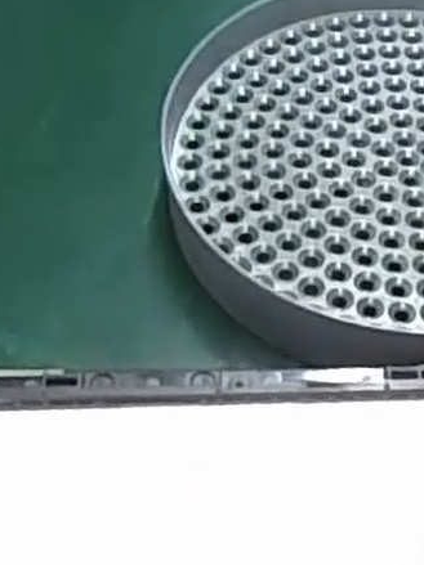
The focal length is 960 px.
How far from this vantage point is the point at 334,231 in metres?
0.211

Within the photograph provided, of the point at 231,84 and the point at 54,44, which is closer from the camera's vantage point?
the point at 231,84

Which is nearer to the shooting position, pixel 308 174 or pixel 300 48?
pixel 308 174

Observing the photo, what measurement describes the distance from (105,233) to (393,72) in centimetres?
8.4

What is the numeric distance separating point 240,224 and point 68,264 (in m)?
0.043

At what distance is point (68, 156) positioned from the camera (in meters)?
0.249

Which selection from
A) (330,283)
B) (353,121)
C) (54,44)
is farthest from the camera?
(54,44)

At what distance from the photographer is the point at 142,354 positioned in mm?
207

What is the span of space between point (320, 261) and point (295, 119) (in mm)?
45

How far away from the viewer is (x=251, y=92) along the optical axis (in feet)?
0.786

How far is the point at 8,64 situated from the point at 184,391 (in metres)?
0.131

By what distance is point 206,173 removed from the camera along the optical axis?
0.733 ft

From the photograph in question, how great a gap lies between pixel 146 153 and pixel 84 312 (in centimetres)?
5.2

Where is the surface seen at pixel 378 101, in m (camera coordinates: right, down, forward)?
(0.042, -0.046, 0.236)

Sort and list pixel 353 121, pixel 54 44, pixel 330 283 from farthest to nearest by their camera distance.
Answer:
pixel 54 44 > pixel 353 121 > pixel 330 283

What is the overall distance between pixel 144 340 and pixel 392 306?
0.054m

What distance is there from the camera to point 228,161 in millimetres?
226

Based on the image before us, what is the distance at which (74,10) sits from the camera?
0.279 m

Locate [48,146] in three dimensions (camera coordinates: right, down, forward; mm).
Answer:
(-42, -35, 250)

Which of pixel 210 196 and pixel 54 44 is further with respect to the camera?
pixel 54 44

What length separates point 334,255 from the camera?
0.207 meters

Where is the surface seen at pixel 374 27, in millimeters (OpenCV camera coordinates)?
(44, -69, 252)

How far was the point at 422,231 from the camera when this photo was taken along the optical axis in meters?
0.211
